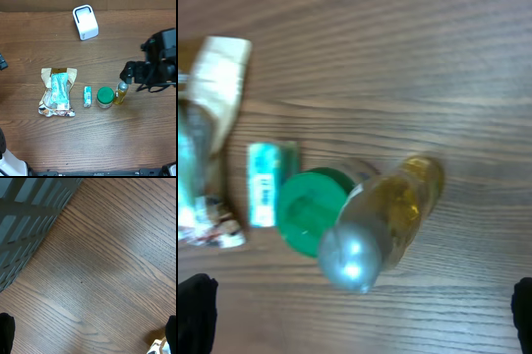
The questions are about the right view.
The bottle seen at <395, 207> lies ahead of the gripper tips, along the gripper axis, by 3.1 in.
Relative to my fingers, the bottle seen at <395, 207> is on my right.
